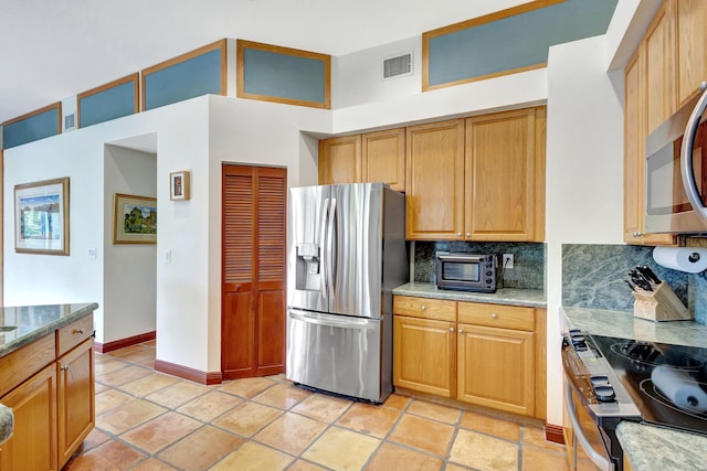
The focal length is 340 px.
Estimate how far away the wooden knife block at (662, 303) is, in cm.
180.6
